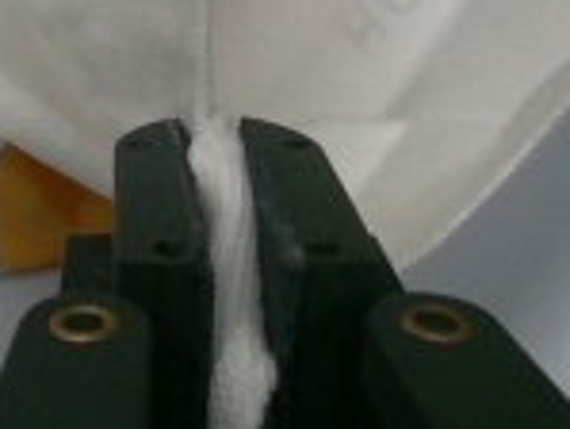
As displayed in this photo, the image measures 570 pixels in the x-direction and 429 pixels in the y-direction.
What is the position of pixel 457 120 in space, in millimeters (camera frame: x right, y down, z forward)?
(29, -17, 151)

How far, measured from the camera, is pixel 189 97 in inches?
4.26

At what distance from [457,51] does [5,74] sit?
8.4 centimetres

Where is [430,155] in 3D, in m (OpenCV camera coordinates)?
(0.023, -0.010, 0.144)

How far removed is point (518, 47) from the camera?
16.0 cm

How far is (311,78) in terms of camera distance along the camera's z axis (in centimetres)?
15.2

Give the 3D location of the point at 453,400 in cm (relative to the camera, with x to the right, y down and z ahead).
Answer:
(1.2, 1.4, 6.6)

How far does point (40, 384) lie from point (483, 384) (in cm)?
3.4

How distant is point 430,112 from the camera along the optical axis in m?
0.151

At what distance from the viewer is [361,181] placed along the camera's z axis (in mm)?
139

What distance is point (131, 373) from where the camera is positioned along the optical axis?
0.064 metres

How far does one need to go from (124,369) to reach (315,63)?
10.0 cm

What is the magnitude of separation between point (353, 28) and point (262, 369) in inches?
3.54

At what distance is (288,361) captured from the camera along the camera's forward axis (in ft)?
0.266

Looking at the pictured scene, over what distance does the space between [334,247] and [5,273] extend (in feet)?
0.310

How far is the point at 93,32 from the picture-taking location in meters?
0.105

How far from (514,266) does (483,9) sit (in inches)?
1.86

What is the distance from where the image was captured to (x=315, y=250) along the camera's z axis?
8.2 cm
